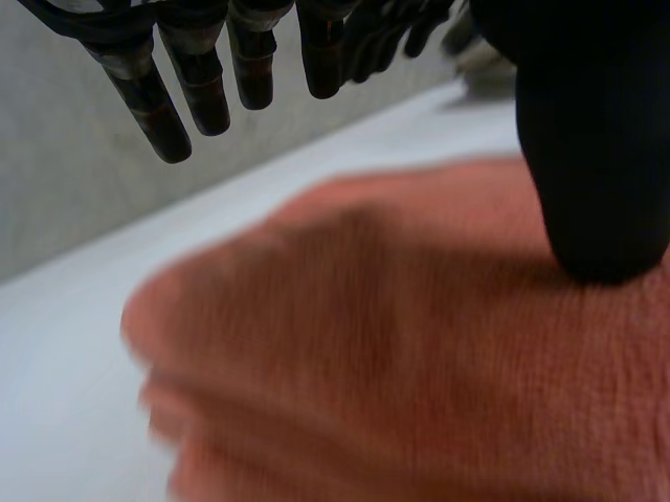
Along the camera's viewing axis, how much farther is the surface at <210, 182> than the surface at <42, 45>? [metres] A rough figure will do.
0.15
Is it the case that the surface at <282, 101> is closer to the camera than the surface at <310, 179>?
No.
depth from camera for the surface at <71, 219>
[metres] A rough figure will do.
0.56
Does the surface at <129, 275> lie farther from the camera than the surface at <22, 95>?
No.
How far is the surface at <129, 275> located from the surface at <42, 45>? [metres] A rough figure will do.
0.35
